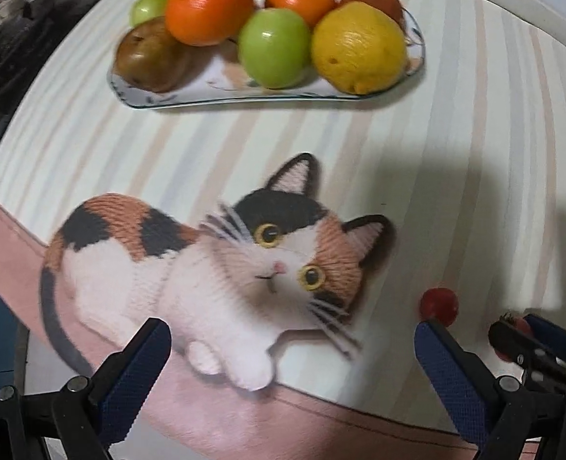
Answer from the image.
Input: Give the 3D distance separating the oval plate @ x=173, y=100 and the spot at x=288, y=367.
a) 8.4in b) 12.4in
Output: a)
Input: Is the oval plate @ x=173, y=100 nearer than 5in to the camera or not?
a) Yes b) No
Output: b)
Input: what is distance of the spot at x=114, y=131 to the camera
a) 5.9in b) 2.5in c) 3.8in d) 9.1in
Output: d)
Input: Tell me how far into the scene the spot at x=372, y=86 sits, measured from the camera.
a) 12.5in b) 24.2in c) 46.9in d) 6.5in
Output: d)
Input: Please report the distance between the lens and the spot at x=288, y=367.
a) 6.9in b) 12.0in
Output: a)
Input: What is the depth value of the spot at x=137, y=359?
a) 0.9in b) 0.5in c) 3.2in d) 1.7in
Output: c)
